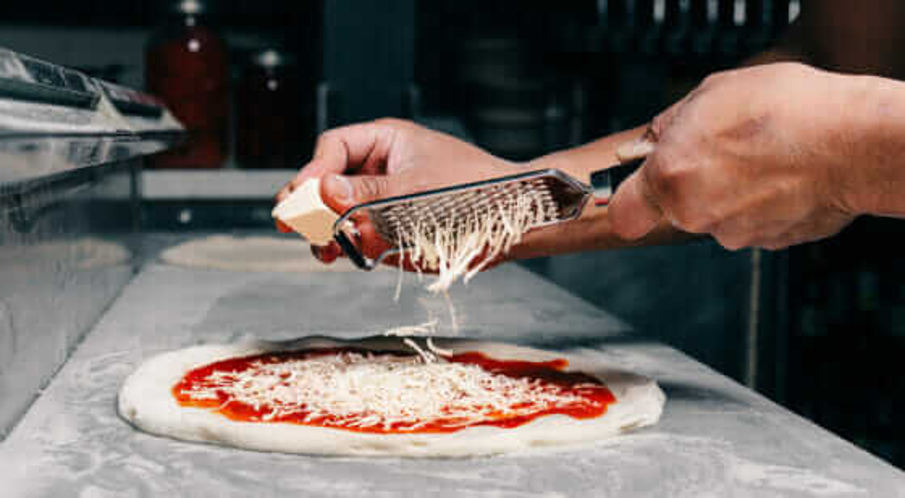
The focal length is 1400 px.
When you look at this picture and think about how far things are from the camera, which would you say is nearer, the block of cheese at pixel 307,214 or the glass jar at pixel 270,112?
Answer: The block of cheese is nearer the lens.
the depth at the cheese grater at pixel 479,201 (m)?
Answer: That's 0.790m.
Is point 749,109 in front of point 818,288, as seen from the camera? Write 1 for yes and 0 for no.
Answer: 1
How far away from the viewer does the grated cheese pile at pixel 380,390 sit (m)?
Answer: 0.787m or so.
Tell me the distance from the viewpoint to the raw pizza dough at pixel 309,438. Answer in m.
Answer: About 0.704m.
I need to know if point 238,186 is closer than 0.6m to the camera. Write 1 for yes and 0 for no.
Answer: 0
For this image, determine the depth of point 243,26. Answer in m.
Answer: Around 1.728m.
